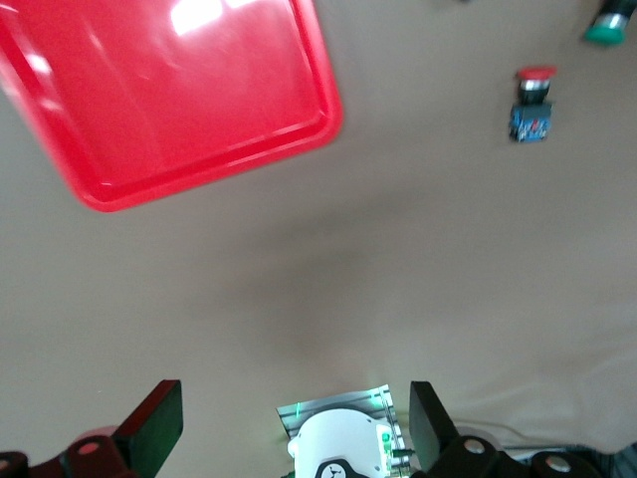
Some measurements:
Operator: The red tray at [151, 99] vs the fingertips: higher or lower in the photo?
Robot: Higher.
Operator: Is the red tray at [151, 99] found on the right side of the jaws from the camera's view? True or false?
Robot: False.
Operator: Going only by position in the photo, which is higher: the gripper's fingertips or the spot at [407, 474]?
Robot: The gripper's fingertips.
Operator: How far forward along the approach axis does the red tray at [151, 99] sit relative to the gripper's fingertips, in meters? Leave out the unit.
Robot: 0.289
